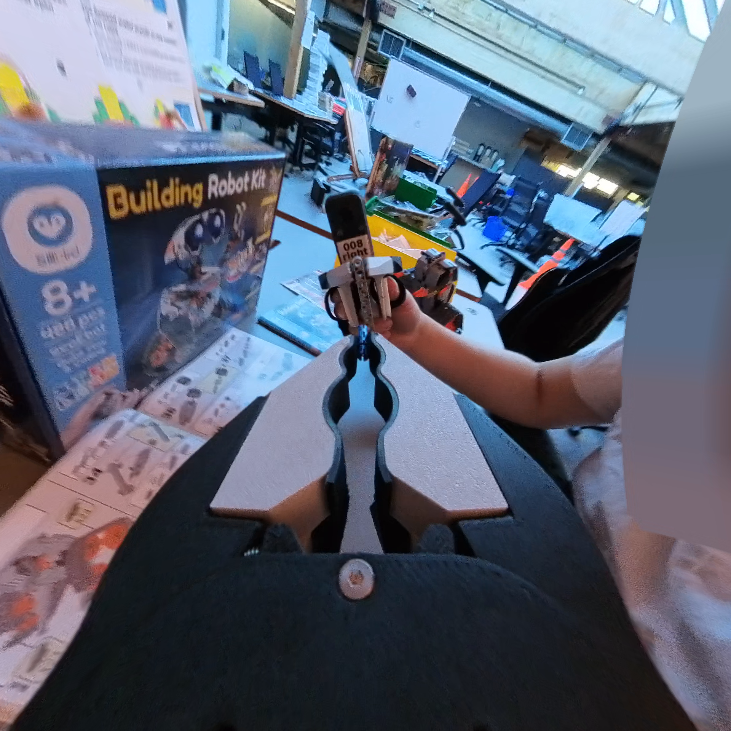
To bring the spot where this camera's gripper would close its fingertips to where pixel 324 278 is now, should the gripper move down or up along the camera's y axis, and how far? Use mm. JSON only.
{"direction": "up", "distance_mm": 73}

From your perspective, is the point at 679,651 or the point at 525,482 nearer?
the point at 525,482

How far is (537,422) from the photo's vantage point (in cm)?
46.3

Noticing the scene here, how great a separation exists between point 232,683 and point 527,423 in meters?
0.51

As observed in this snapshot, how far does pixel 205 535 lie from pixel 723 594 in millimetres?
375

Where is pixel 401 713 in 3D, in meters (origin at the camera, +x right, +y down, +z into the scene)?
(0.004, 0.043, 0.038)

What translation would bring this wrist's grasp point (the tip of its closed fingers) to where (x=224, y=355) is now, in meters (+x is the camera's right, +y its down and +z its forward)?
(-0.183, 0.002, 0.247)

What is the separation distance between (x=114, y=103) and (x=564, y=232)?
15.297 feet

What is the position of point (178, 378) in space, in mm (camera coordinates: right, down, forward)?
(-210, 15, 344)

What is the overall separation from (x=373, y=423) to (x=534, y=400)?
0.25 m

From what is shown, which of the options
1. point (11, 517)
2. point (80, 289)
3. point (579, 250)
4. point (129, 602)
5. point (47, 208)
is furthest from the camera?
point (579, 250)

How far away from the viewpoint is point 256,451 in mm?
78

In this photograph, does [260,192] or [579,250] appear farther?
[579,250]

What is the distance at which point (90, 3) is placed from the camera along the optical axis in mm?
254

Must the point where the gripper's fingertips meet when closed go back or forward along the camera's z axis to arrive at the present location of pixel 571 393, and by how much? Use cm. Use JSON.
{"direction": "forward", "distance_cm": 27.4}

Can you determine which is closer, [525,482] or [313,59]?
[525,482]

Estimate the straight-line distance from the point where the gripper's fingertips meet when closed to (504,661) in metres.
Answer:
0.12

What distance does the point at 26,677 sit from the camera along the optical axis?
0.563ft

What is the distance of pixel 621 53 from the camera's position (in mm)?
4339

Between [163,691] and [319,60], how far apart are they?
20.817 feet

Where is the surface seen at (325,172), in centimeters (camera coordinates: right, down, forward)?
(-60.1, -289.2, 459.0)

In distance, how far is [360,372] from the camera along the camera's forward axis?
476mm

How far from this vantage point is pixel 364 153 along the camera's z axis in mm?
1352

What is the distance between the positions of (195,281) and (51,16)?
203 mm

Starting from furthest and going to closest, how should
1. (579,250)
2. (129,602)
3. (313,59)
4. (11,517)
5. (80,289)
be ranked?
(313,59) > (579,250) > (11,517) > (80,289) > (129,602)

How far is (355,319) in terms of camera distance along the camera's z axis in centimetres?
29.6

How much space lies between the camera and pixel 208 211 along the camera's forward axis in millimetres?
273
